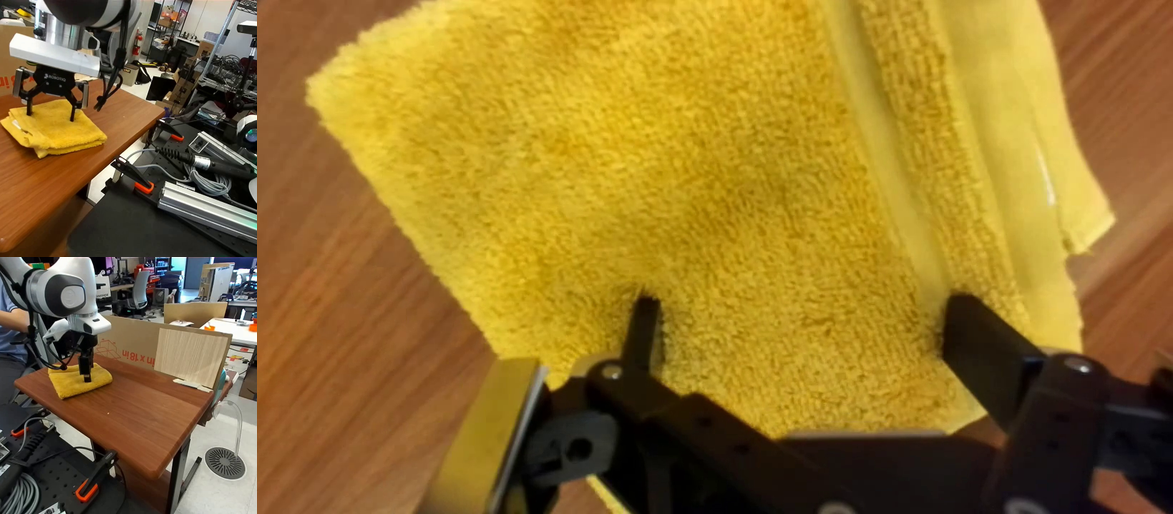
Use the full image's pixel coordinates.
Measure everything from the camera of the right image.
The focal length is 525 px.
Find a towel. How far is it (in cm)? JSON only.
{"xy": [686, 178], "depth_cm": 15.0}
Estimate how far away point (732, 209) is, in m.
0.153
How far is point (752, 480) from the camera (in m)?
0.075
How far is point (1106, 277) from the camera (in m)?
0.185
